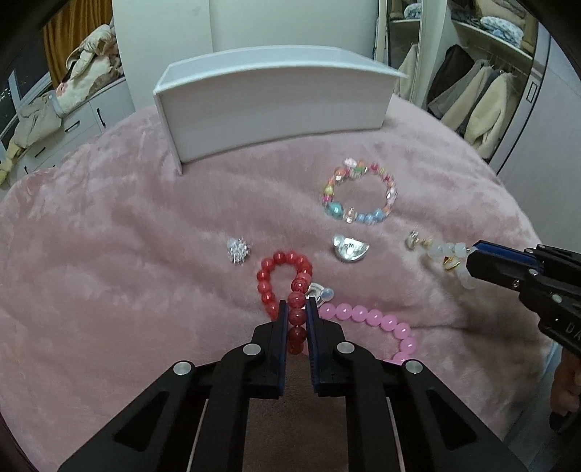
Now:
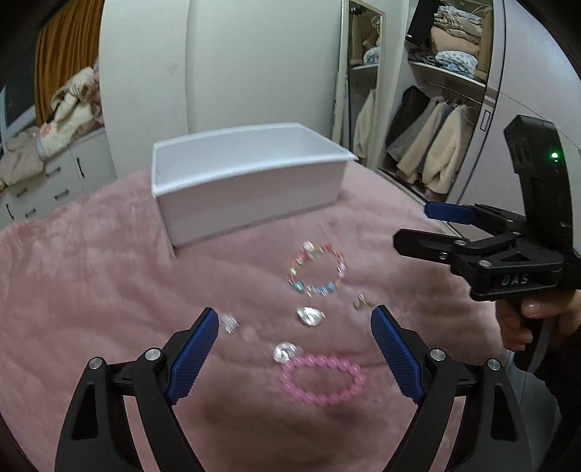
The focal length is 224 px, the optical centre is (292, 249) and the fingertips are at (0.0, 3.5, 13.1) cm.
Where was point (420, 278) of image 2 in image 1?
[479, 224]
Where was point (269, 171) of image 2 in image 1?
[306, 70]
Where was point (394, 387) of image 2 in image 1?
[446, 362]
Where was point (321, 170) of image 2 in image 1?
[366, 83]
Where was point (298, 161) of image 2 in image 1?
[339, 65]
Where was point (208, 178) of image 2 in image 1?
[227, 70]
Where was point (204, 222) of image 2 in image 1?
[221, 130]
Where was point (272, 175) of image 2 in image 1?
[307, 78]
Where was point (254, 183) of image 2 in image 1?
[286, 83]
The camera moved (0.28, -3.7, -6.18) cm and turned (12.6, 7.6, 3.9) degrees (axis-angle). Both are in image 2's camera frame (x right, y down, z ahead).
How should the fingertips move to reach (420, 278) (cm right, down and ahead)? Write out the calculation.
In image 1: (479, 224)
Lens distortion: too large to triangulate
Depth ≈ 26.8 cm
Right of the camera ≈ 17.5 cm
Down from the camera ≈ 3.9 cm
From the fingertips = (right, down, depth) - fingertips = (17.5, 3.9, 26.8) - (0.0, 3.5, 13.1) = (17.5, 0.4, 13.7) cm
If I closed now, would that point be between the fingertips? no
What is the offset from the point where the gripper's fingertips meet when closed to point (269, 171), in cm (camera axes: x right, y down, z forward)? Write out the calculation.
In image 1: (306, 70)
Lens distortion: too large to triangulate
Depth ≈ 26.4 cm
Right of the camera ≈ -2.8 cm
Down from the camera ≈ -9.7 cm
From the fingertips = (right, down, depth) - fingertips = (-2.8, -9.7, 26.4) - (0.0, 3.5, 13.1) = (-2.8, -13.2, 13.3) cm
If I closed now, would that point be between the fingertips? no
